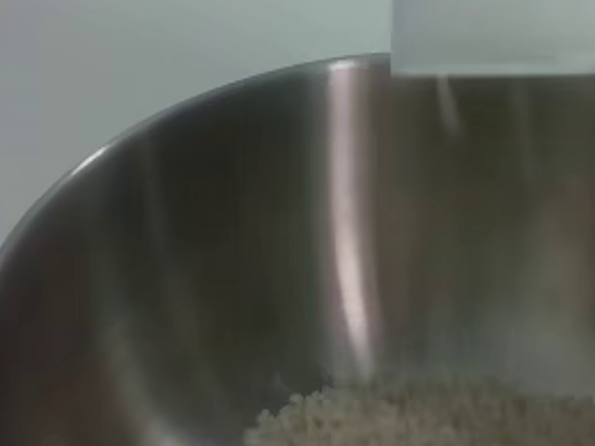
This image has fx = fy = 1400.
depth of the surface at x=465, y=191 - 0.391m.
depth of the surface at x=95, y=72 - 0.525m.
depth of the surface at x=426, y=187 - 0.390m.
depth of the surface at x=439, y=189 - 0.391m.
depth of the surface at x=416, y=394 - 0.393m.
